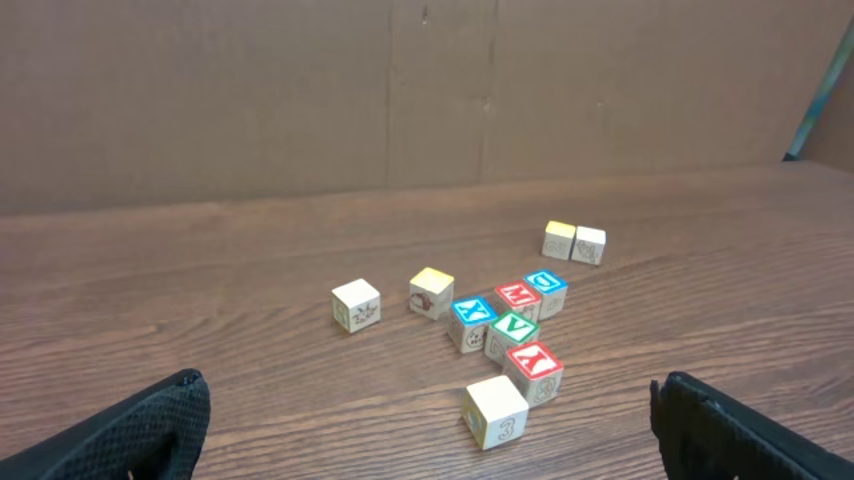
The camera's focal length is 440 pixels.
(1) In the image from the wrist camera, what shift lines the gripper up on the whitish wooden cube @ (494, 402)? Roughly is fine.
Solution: 42 millimetres to the right, then 137 millimetres down
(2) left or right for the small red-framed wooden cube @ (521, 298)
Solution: right
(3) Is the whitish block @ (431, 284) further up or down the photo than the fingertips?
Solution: up
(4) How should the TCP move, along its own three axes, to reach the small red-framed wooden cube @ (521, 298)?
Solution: 79 millimetres to the right, then 132 millimetres down, then 238 millimetres forward
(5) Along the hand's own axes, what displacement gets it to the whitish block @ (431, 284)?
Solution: 3 millimetres to the right, then 128 millimetres down, then 251 millimetres forward
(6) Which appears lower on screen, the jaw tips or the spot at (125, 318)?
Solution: the jaw tips
